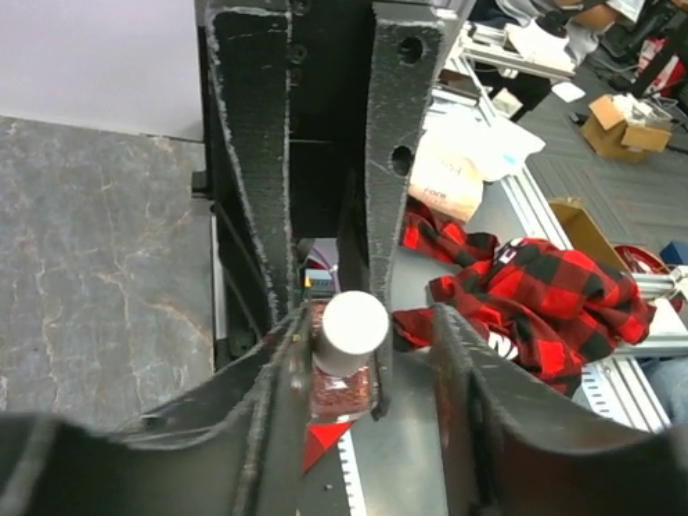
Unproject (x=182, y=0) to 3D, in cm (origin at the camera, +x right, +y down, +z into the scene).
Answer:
(-19.9, -31.8, 67.2)

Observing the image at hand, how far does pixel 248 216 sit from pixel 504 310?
0.53 meters

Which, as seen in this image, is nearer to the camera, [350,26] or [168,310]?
[350,26]

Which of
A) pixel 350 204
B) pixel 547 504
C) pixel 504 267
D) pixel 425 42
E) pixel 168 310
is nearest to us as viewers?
pixel 547 504

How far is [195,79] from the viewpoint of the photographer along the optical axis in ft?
2.48

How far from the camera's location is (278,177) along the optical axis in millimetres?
161

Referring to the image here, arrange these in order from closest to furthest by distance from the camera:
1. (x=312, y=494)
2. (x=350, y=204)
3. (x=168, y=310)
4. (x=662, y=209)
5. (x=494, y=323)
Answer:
(x=350, y=204) → (x=312, y=494) → (x=168, y=310) → (x=494, y=323) → (x=662, y=209)

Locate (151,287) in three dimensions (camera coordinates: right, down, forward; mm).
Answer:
(-208, 31, 602)

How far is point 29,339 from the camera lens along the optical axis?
52.5 cm

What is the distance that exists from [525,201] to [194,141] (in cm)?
55.9

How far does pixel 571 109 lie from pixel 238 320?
315.0 cm

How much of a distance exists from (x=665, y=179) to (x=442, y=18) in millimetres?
3397

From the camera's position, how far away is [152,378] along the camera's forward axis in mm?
538

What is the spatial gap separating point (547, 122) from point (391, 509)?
9.380 feet

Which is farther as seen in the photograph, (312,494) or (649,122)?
(649,122)

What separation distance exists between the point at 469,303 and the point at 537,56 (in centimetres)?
95.5

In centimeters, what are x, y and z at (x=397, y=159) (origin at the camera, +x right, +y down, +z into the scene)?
(1.7, -3.1, 16.9)

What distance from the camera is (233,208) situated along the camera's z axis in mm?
192

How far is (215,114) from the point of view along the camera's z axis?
0.16m

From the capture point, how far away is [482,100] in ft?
3.63

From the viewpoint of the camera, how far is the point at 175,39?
0.71 m

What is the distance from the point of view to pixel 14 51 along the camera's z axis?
0.69m

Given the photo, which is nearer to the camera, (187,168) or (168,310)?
(168,310)
